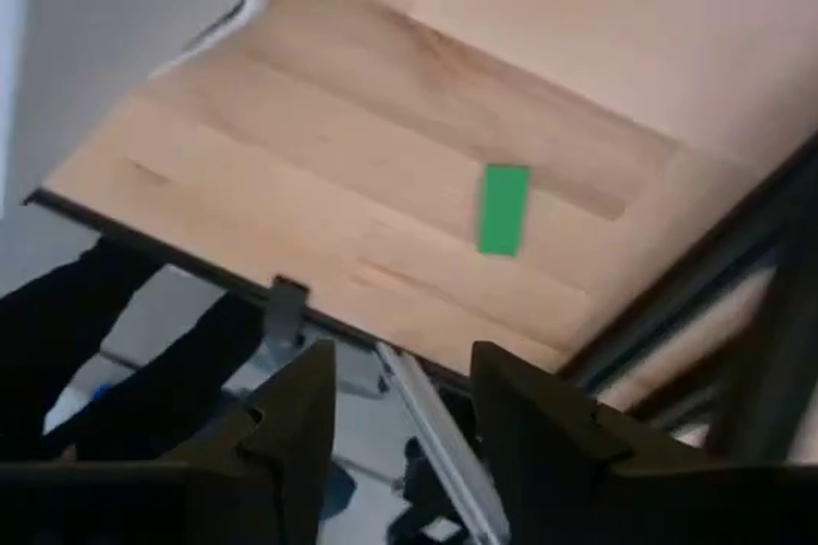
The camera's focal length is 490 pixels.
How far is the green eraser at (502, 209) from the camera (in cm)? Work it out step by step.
Actual span ≈ 2.1 cm
Opposite edges: (481, 207), (525, 212)
Apparent span = √((525 − 481)² + (212 − 207)²) = 44 px
Depth = focal length × actual span / apparent span = 490 × 2.1 / 44 = 23.4 cm
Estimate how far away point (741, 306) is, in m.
0.225
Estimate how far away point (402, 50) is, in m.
0.209
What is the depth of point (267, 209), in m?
0.285
